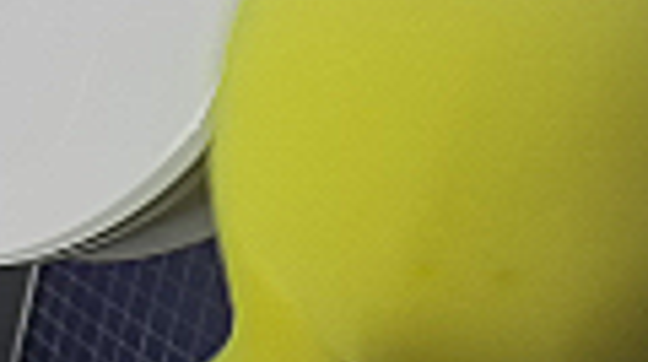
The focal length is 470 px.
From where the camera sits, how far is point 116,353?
857 mm

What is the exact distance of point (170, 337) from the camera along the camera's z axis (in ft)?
2.606

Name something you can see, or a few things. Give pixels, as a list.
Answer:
- white lid (35, 72)

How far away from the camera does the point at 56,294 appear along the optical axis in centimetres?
93.4

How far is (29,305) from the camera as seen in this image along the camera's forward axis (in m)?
0.958

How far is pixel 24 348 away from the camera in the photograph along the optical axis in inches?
38.61
